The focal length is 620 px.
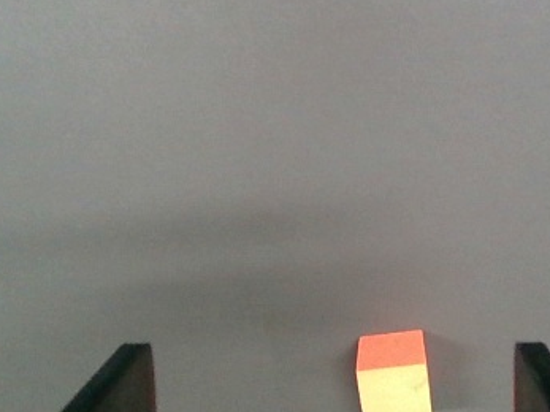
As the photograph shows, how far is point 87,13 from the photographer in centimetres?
54.4

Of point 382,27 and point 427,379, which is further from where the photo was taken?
point 427,379

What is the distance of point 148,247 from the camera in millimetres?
599

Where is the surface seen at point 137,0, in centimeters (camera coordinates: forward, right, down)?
(53.3, -11.8, -17.7)

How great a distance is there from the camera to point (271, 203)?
1.855 ft

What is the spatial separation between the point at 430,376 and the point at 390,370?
74 mm

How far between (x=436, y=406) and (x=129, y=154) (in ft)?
1.233

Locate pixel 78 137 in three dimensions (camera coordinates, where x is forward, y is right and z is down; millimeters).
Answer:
(579, -175, -63)

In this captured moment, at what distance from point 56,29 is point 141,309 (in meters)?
0.269

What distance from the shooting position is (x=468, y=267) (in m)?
0.550

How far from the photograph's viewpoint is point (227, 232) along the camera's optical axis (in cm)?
58.1

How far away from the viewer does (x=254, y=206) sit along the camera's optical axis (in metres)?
0.569

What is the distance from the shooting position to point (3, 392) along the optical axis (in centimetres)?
67.2

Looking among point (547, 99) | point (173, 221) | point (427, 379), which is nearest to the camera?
point (547, 99)

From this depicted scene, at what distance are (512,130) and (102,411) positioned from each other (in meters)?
0.456

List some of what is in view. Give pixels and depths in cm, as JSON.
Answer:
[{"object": "orange block", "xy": [393, 385], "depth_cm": 54.0}]

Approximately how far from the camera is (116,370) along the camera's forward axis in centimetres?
14.7

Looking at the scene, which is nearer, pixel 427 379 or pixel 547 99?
pixel 547 99
